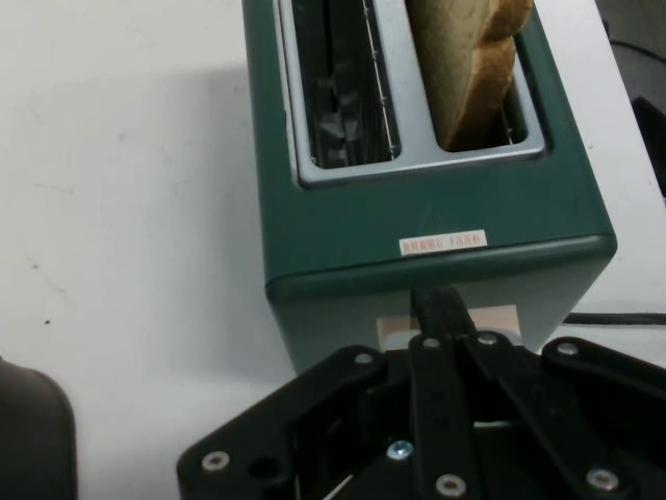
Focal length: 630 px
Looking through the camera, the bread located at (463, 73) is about 247 mm away.
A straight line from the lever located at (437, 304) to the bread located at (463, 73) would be 108 mm long.
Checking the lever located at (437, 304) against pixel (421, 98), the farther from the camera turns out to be pixel (421, 98).
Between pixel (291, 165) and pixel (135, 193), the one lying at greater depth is pixel (135, 193).
